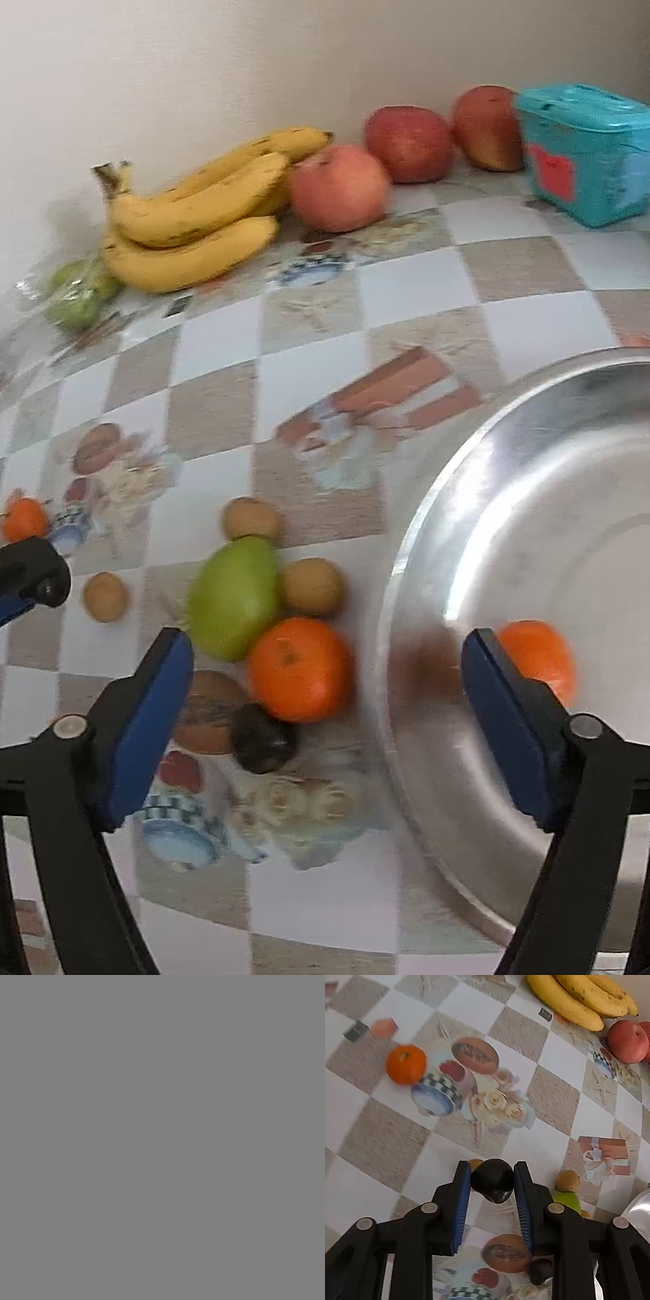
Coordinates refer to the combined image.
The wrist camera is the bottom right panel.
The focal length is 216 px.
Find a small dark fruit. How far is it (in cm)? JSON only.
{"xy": [492, 1180], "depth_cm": 11.6}
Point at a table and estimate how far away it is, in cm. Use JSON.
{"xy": [352, 1109], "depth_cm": 16.6}
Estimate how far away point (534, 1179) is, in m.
0.201
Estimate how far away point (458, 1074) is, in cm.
21.0
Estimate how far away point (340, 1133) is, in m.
0.156
